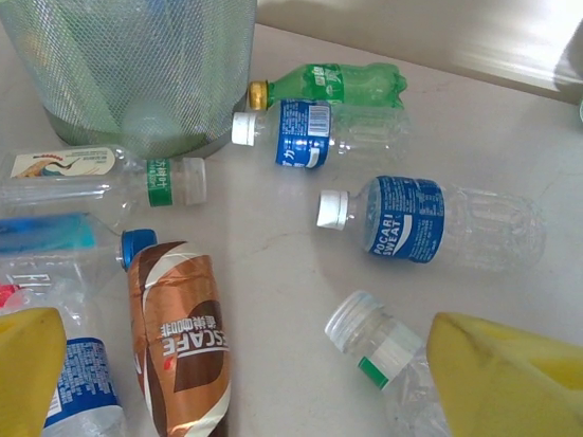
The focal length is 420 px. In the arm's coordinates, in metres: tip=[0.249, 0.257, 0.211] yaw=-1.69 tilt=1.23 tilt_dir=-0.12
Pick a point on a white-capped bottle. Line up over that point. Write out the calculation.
White-capped bottle: at (377, 335)
Going straight down, the gripper lands: below the picture
Error right in the picture ≈ 0.082 m
Error up in the picture ≈ 0.068 m
Picture right, in the arm's axes = (cos(yaw), sin(yaw)) = (cos(-1.69), sin(-1.69)) = (-0.119, -0.993)
Picture up, in the arm's axes = (-sin(yaw), cos(yaw)) = (0.993, -0.119)
Move = error right × picture right + error up × picture up = 0.082 × (-0.119, -0.993) + 0.068 × (0.993, -0.119) = (0.058, -0.090) m
New position = tip + move = (0.249, 0.257) + (0.058, -0.090) = (0.307, 0.167) m
Distance to move = √(0.058² + (-0.090)²) = 0.107 m
Already lined up (within 0.02 m)? 0.107 ≥ 0.02, so no
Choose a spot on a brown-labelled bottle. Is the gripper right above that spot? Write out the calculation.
Brown-labelled bottle: at (176, 335)
Going straight down, the gripper lands: below the picture
Error right in the picture ≈ -0.037 m
Error up in the picture ≈ 0.060 m
Picture right, in the arm's axes = (cos(yaw), sin(yaw)) = (cos(-1.69), sin(-1.69)) = (-0.119, -0.993)
Picture up, in the arm's axes = (-sin(yaw), cos(yaw)) = (0.993, -0.119)
Move = error right × picture right + error up × picture up = -0.037 × (-0.119, -0.993) + 0.060 × (0.993, -0.119) = (0.064, 0.030) m
New position = tip + move = (0.249, 0.257) + (0.064, 0.030) = (0.313, 0.287) m
Distance to move = √(0.064² + 0.030²) = 0.071 m
Lined up (within 0.02 m)? 0.071 ≥ 0.02, so no
